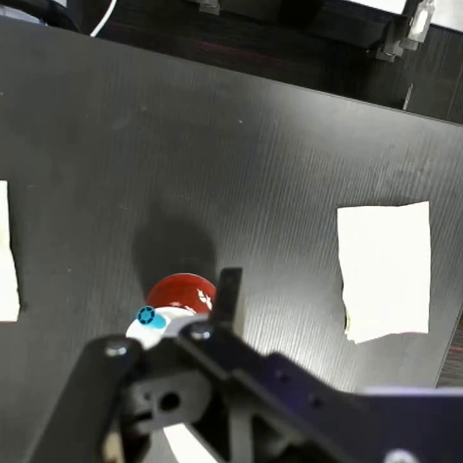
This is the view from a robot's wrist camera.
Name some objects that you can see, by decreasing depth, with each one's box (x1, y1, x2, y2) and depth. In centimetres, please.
1. white folded napkin: [338, 202, 430, 343]; 55.7 cm
2. red bowl: [146, 273, 216, 314]; 50.8 cm

